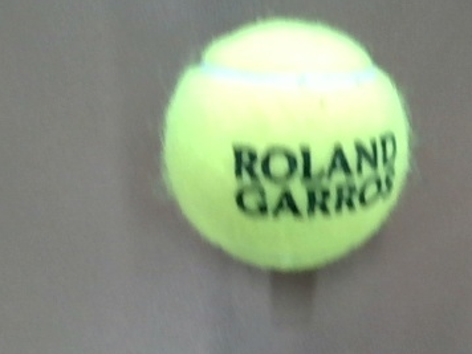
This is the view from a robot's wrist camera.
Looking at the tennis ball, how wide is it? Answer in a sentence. In reality, the tennis ball is 6.8cm wide.
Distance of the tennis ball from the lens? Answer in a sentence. The image puts the tennis ball at a depth of 12.5cm.
